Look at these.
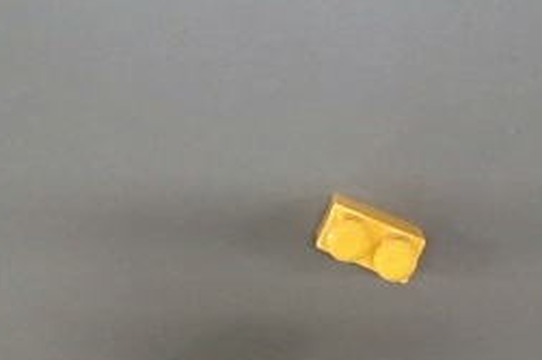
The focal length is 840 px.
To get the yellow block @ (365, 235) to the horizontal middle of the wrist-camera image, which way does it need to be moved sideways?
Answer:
left
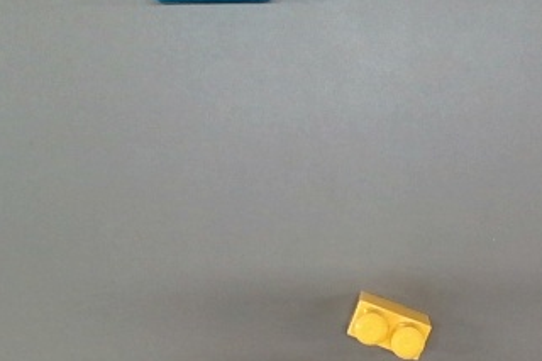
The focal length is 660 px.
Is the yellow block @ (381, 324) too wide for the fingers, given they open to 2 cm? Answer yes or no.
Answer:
yes
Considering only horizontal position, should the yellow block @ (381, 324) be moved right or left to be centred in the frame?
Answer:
left
